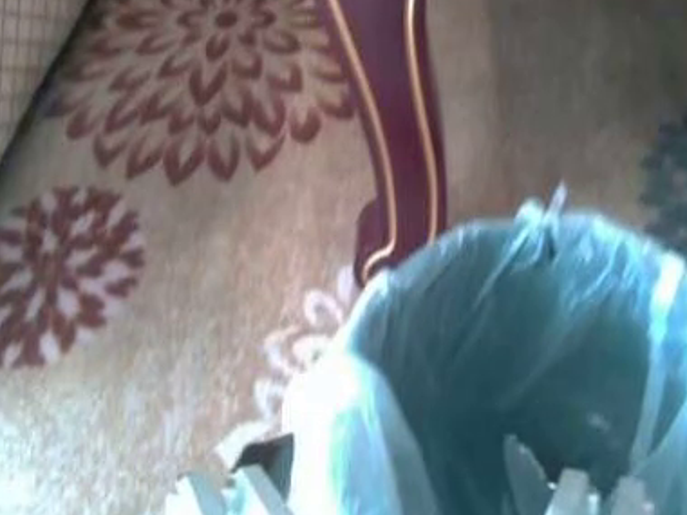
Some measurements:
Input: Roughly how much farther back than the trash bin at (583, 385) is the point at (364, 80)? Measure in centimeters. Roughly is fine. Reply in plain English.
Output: Estimated 13 cm.
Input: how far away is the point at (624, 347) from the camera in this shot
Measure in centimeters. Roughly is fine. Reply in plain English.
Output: I'd say 38 cm.
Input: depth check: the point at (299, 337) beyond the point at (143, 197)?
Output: no
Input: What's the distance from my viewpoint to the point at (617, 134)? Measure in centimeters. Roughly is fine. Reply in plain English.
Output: Close to 81 cm.
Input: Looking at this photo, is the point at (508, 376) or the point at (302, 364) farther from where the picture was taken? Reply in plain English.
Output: It's the point at (302, 364).
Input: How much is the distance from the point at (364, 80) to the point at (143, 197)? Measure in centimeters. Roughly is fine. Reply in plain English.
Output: About 44 cm.
